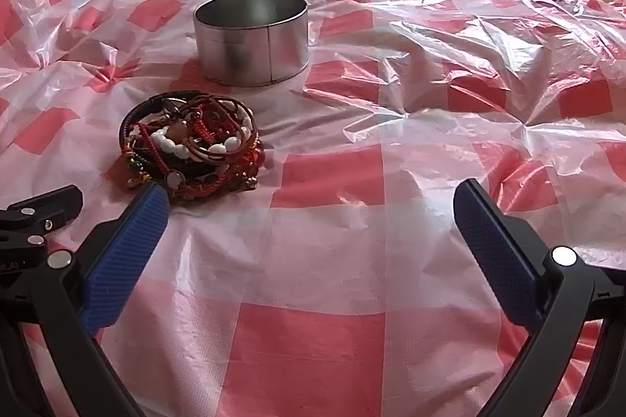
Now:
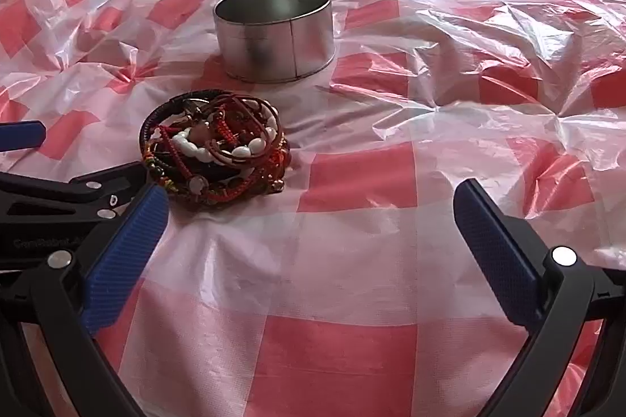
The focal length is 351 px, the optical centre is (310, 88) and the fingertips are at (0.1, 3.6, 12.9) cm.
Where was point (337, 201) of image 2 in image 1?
[309, 197]
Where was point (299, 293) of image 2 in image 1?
[273, 282]
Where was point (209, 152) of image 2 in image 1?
[187, 148]
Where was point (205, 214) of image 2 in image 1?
[182, 209]
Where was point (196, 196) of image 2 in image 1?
[174, 191]
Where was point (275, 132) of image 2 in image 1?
[250, 132]
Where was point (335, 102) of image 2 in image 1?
[308, 106]
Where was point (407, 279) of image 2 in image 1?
[376, 271]
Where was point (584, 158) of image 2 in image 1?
[548, 163]
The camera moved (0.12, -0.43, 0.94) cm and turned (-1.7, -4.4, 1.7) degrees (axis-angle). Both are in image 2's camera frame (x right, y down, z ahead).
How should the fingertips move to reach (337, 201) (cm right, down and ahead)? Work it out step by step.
Same point in image 1: (309, 197)
Lens distortion: small
Without the rotation = (309, 197) rotated by (1.7, 4.4, -1.7) degrees = (339, 186)
Disparity in y = 186 − 201 = -15 px
Pixels from centre = 186 − 88 = 98 px
Depth = (focal length × move down − pixels from centre × move ahead) ÷ disparity = (351 × (-0.43) − 98 × 0.94) ÷ (-15) = (-150.93 − 92.12) ÷ (-15) = -243.05 ÷ (-15) = 16.2 cm
Right of the camera ≈ 1.3 cm
Down from the camera ≈ 5.4 cm
From the fingertips = (right, down, depth) − fingertips = (1.3, 5.4, 16.2) − (0.1, 3.6, 12.9) = (1.2, 1.8, 3.3) cm
Would the fingertips close on that exact spot? no
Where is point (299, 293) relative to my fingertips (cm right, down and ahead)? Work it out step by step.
Same point in image 1: (273, 282)
Lens distortion: large, but it has little effect on this depth
Without the rotation = (273, 282) rotated by (1.7, 4.4, -1.7) degrees = (306, 268)
Disparity in y = 268 − 293 = -25 px
Pixels from centre = 268 − 88 = 180 px
Depth = (focal length × move down − pixels from centre × move ahead) ÷ disparity = (351 × (-0.43) − 180 × 0.94) ÷ (-25) = (-150.93 − 169.2) ÷ (-25) = -320.13 ÷ (-25) = 12.8 cm
Right of the camera ≈ -0.5 cm
Down from the camera ≈ 8.5 cm
From the fingertips = (right, down, depth) − fingertips = (-0.5, 8.5, 12.8) − (0.1, 3.6, 12.9) = (-0.6, 4.9, -0.1) cm
Would the fingertips close on that exact spot? no
